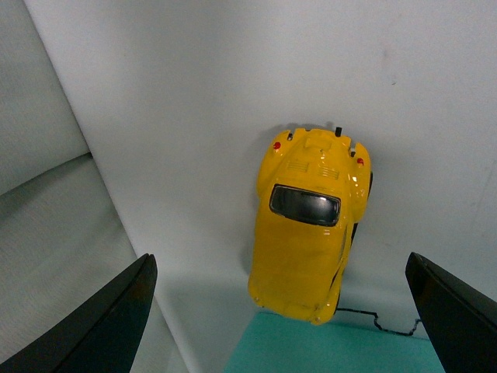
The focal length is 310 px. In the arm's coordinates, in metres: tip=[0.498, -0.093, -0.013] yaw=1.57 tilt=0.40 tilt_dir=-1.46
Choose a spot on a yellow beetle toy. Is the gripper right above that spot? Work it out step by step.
Yellow beetle toy: at (311, 225)
Where the gripper would land: (293, 220)
Offset right in the picture: about 0.007 m
Offset up in the picture: about 0.000 m
Picture right, in the arm's axes = (cos(yaw), sin(yaw)) = (cos(1.57), sin(1.57)) = (0.001, 1.000)
Picture up, in the arm's axes = (-sin(yaw), cos(yaw)) = (-1.000, 0.001)
Move = offset right * picture right + offset up * picture up = 0.007 * (0.001, 1.000) + 0.000 * (-1.000, 0.001) = (0.000, 0.007) m
New position = tip + move = (0.498, -0.093) + (0.000, 0.007) = (0.498, -0.086) m
Length of the move = sqrt(0.000^2 + 0.007^2) = 0.007 m
Lined up (within 0.02 m)? 0.007 < 0.02, so yes
